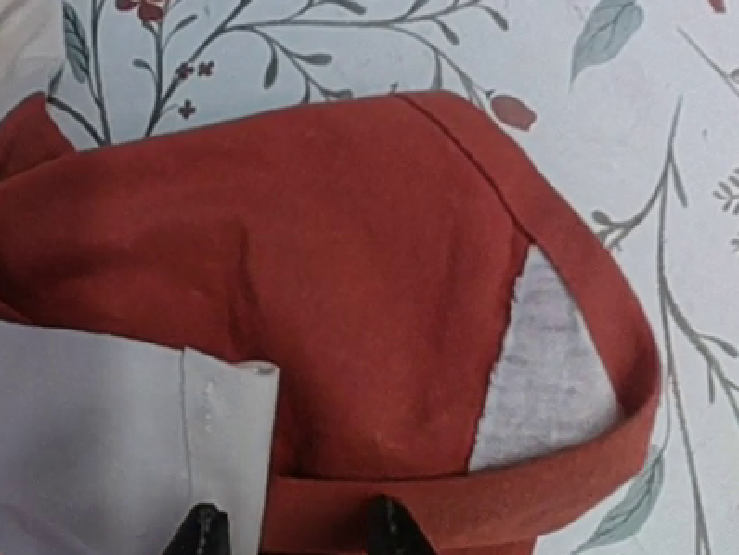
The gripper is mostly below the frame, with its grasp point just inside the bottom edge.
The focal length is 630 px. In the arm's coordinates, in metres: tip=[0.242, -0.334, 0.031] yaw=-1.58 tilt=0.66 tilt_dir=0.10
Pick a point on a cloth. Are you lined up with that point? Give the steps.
Cloth: at (374, 245)
Where the gripper would land if lowered straight down: (300, 525)
Offset right in the image ≈ 0.013 m
Offset up in the image ≈ 0.047 m
Image right, in the arm's axes = (cos(yaw), sin(yaw)) = (cos(-1.58), sin(-1.58)) = (-0.009, -1.000)
Image up, in the arm's axes = (-sin(yaw), cos(yaw)) = (1.000, -0.009)
Move = offset right * image right + offset up * image up = 0.013 * (-0.009, -1.000) + 0.047 * (1.000, -0.009) = (0.047, -0.013) m
Goal = tip + move = (0.242, -0.334) + (0.047, -0.013) = (0.289, -0.347) m
Distance to move = sqrt(0.047^2 + (-0.013)^2) = 0.049 m
Lined up (within 0.02 m)? 0.049 >= 0.02, so no
